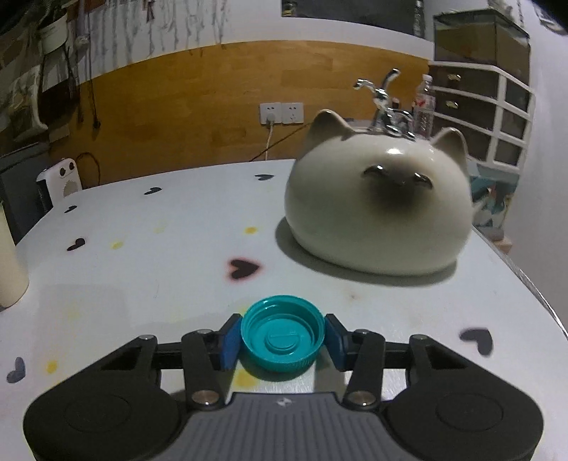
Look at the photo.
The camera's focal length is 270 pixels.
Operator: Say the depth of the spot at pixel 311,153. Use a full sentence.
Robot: From where the picture was taken, the spot at pixel 311,153 is about 20.4 cm away.
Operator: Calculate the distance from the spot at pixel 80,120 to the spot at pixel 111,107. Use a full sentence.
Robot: As the crow flies, the spot at pixel 80,120 to the spot at pixel 111,107 is 17.7 cm.
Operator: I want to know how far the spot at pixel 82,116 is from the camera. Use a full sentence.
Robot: The camera sees the spot at pixel 82,116 at a depth of 78.2 cm.
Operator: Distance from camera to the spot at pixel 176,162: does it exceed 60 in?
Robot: Nope.
